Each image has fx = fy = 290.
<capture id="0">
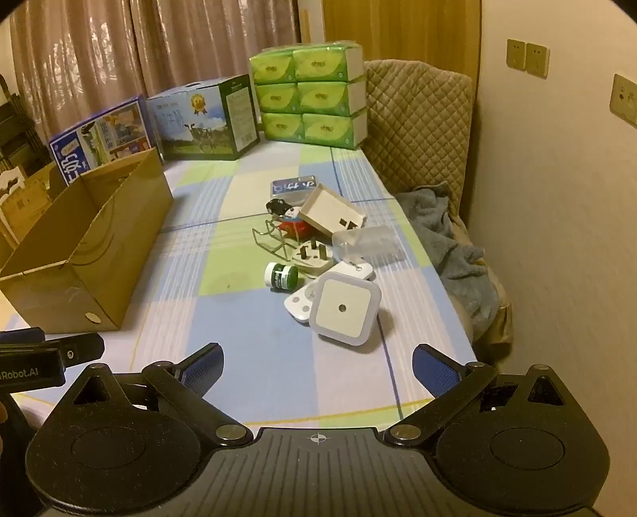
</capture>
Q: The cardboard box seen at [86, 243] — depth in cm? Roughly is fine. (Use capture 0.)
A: 28
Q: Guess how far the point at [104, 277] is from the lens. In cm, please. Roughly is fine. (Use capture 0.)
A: 32
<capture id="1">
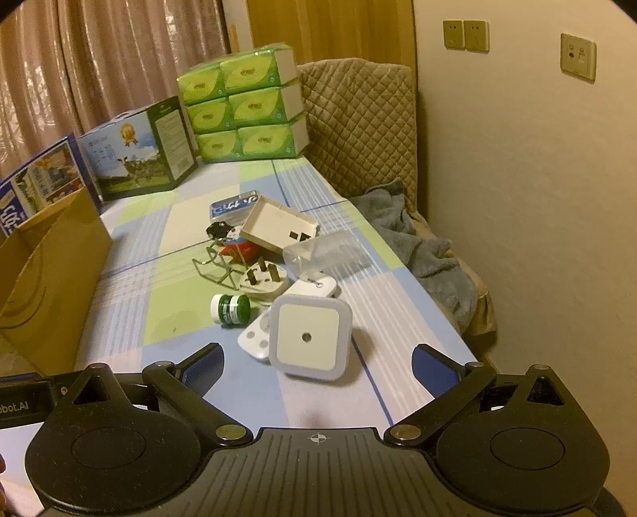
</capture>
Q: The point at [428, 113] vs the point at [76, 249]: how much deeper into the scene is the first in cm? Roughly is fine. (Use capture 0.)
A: 49
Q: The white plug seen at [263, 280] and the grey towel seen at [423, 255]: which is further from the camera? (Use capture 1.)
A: grey towel
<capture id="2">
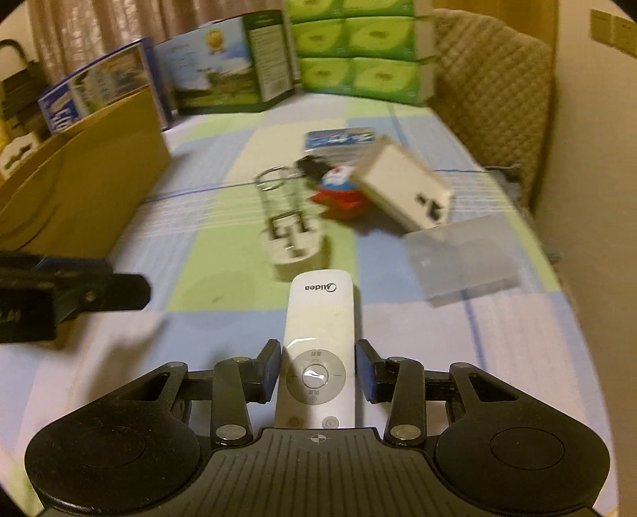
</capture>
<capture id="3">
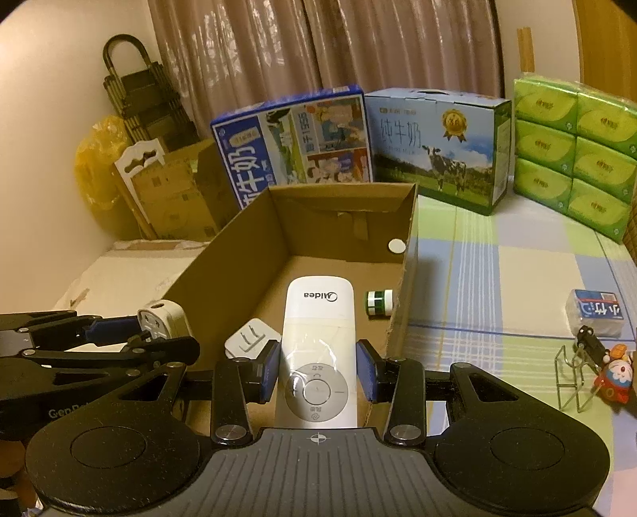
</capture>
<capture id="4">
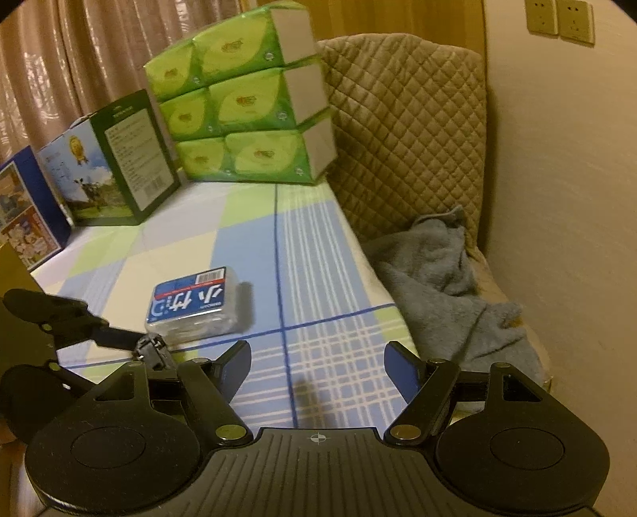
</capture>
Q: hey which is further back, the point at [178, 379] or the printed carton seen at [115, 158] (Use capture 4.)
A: printed carton seen at [115, 158]
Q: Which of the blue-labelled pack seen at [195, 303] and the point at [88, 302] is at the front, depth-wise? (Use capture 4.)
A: blue-labelled pack seen at [195, 303]
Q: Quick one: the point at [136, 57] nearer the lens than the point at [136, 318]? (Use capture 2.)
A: no
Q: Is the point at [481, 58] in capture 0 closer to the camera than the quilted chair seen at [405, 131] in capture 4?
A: no
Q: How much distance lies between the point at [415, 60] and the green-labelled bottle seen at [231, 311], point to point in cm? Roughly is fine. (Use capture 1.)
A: 95
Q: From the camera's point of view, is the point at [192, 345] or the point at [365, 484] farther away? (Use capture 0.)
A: point at [192, 345]
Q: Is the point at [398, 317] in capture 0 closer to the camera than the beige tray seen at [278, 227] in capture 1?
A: yes
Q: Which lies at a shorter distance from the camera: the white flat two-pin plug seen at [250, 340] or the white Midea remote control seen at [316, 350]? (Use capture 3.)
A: white Midea remote control
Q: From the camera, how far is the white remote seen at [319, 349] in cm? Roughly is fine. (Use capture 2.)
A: 14
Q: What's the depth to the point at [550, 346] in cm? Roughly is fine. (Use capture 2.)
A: 15
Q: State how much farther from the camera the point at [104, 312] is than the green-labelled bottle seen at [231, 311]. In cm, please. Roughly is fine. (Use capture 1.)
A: 6
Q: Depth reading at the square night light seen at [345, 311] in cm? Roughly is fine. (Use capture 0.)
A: 29
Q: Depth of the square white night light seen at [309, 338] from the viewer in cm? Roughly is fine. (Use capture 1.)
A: 23
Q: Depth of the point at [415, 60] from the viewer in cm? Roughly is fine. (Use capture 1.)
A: 74
